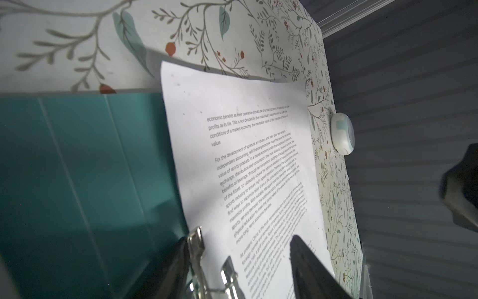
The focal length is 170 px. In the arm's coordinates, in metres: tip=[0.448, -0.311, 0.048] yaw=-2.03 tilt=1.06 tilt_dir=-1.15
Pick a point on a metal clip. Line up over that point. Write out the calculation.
Metal clip: pixel (196, 246)
Going straight down, the gripper lands at: (209, 240)
Offset right in the picture: about -0.011 m
Offset up in the picture: about -0.001 m
Picture right, in the arm's axes = (cos(yaw), sin(yaw)) = (cos(-2.03), sin(-2.03)) = (-0.443, -0.896)
Picture up, in the arm's axes = (-sin(yaw), cos(yaw)) = (0.896, -0.443)
Move = offset right * picture right + offset up * picture up = -0.011 * (-0.443, -0.896) + (-0.001) * (0.896, -0.443) = (0.004, 0.010) m
Goal = tip + move = (0.448, -0.311) + (0.004, 0.010) = (0.452, -0.301) m
Distance to move = sqrt(0.004^2 + 0.010^2) = 0.011 m
Lined up before moving (within 0.02 m)? 0.011 < 0.02, so yes
